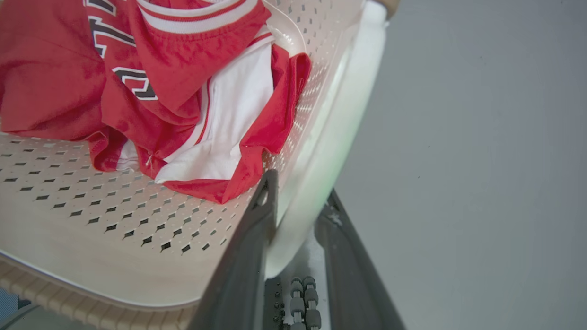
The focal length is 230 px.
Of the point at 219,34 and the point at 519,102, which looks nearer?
the point at 219,34

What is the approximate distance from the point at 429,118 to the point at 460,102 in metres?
0.067

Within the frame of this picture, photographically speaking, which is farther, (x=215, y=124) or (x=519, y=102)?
(x=519, y=102)

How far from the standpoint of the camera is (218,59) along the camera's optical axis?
189 millimetres

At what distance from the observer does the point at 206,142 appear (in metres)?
0.211

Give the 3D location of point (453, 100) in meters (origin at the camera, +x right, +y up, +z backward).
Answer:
(0.295, 0.119, -0.427)

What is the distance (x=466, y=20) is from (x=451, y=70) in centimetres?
9.3

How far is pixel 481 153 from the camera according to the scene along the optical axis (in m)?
0.436

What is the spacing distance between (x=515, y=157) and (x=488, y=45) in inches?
8.51

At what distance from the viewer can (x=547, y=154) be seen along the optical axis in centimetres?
44.2

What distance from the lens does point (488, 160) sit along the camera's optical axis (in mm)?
436

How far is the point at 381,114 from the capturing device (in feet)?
1.365

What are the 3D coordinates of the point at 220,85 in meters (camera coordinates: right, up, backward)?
(-0.065, 0.071, -0.205)

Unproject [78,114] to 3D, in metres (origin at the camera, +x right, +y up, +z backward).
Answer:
(-0.191, 0.045, -0.198)

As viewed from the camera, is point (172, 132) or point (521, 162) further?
point (521, 162)

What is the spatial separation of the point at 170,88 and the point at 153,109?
2.4 centimetres

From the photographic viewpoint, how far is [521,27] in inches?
16.30

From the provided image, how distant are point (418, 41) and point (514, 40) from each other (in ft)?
0.623

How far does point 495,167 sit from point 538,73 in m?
0.200

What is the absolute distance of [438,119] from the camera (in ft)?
1.403

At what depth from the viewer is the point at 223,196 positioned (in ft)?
0.684
